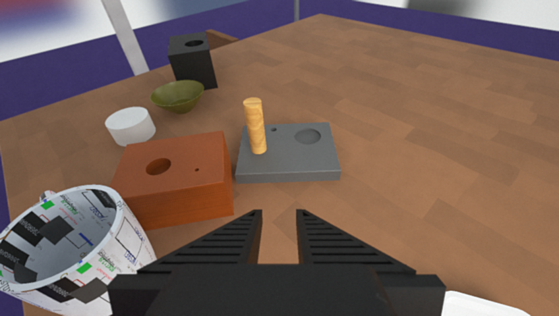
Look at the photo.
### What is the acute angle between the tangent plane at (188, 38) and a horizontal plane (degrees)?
2

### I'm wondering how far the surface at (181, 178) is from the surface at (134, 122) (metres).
0.17

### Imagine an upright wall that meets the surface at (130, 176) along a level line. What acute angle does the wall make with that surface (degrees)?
90

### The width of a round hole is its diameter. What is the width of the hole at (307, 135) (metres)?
0.03

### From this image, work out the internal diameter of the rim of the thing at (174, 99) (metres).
0.08

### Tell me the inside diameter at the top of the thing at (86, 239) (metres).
0.06

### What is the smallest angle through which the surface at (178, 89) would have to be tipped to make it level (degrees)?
51

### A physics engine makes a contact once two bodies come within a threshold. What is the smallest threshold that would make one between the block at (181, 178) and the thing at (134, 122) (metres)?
0.07

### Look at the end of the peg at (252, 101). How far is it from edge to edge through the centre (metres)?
0.02

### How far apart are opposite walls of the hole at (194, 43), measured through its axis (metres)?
0.03

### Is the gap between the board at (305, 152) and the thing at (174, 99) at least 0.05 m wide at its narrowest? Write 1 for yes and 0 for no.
1

